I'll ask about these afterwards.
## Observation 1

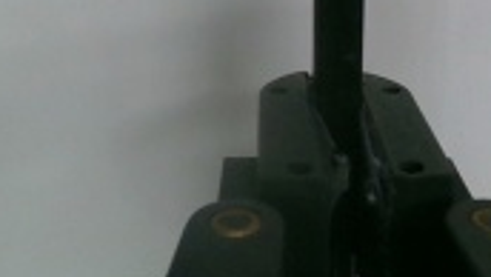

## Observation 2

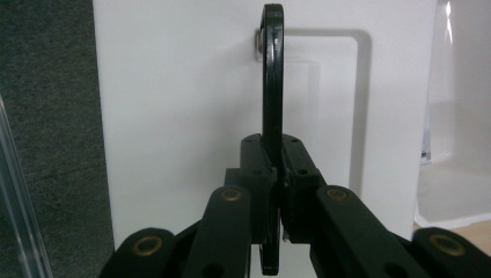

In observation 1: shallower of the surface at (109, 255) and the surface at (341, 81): The surface at (341, 81).
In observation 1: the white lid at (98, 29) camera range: 176 millimeters.
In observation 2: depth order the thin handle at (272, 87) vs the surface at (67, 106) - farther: The surface at (67, 106).
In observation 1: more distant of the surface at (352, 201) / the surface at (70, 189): The surface at (70, 189).
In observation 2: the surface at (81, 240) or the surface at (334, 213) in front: The surface at (334, 213).
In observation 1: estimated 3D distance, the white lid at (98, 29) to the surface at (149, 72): 19 millimeters.
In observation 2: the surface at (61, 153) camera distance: 886 millimeters.
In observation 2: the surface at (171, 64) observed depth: 164 millimeters.
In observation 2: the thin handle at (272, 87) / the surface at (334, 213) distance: 47 millimeters.
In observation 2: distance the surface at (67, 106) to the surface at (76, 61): 158 millimeters.
